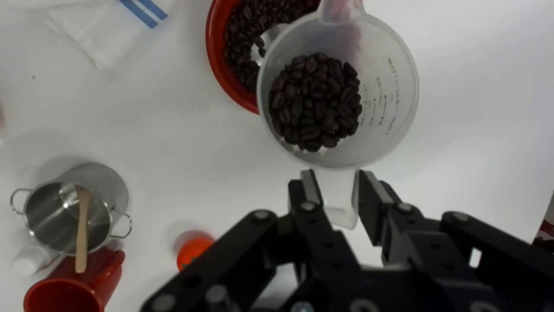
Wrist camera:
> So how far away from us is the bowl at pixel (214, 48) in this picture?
The depth is 0.329 m.
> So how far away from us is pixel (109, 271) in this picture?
The depth is 0.413 m.
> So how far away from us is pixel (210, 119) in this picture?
The depth is 0.411 m.
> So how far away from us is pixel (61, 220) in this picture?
The depth is 0.399 m.
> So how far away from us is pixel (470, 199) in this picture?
The depth is 0.474 m.
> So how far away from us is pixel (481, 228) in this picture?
The depth is 0.116 m.
